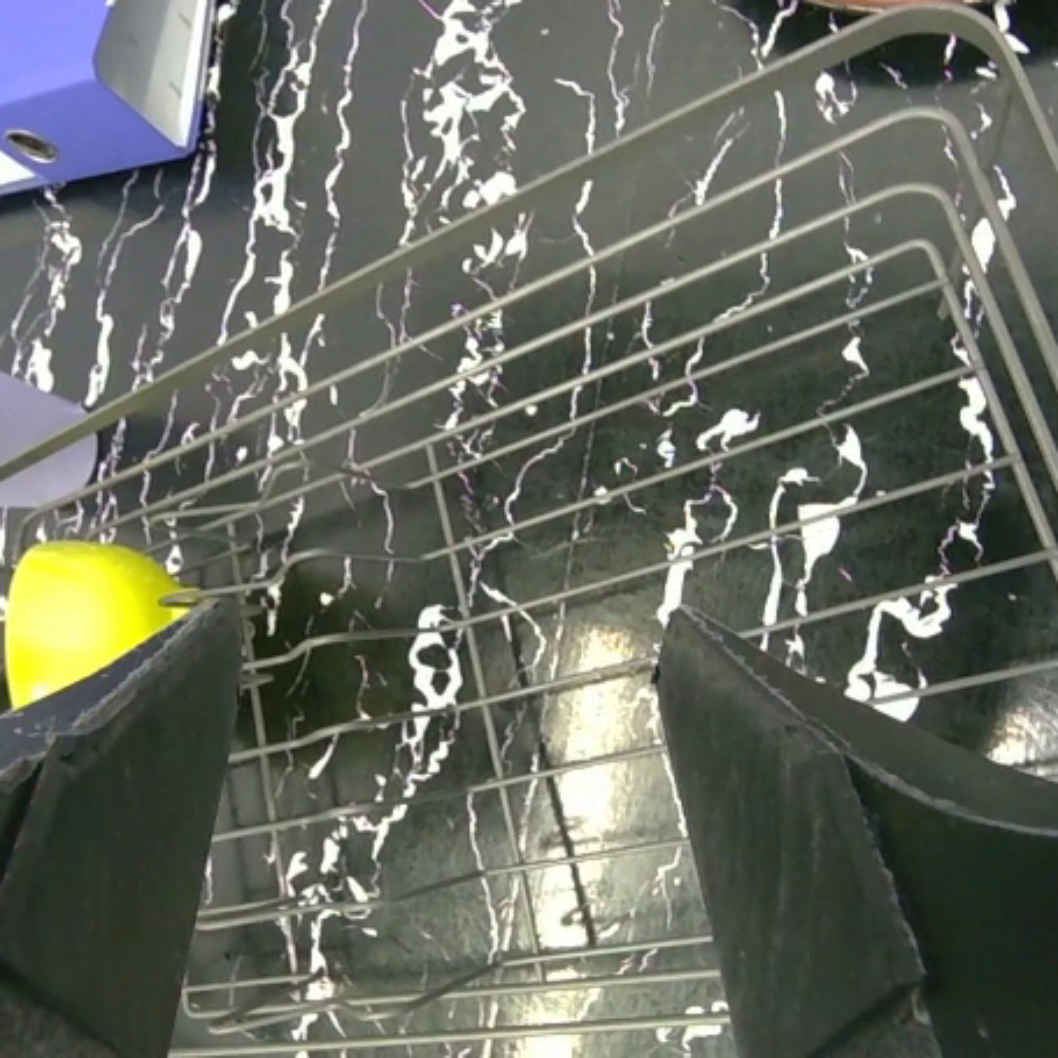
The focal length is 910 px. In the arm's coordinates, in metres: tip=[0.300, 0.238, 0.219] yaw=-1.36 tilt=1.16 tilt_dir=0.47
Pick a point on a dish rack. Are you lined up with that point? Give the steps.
Dish rack: pixel (780, 408)
Where the gripper would land, going straight down: (737, 672)
Offset right in the picture ≈ 0.023 m
Offset up in the picture ≈ 0.092 m
Picture right, in the arm's axes = (cos(yaw), sin(yaw)) = (cos(-1.36), sin(-1.36)) = (0.209, -0.978)
Picture up, in the arm's axes = (-sin(yaw), cos(yaw)) = (0.978, 0.209)
Move = offset right · picture right + offset up · picture up = 0.023 · (0.209, -0.978) + 0.092 · (0.978, 0.209) = (0.095, -0.003) m
New position = tip + move = (0.300, 0.238) + (0.095, -0.003) = (0.395, 0.235) m
Length of the move = √(0.095² + (-0.003)²) = 0.095 m
Lined up (within 0.02 m)? 0.095 ≥ 0.02, so no
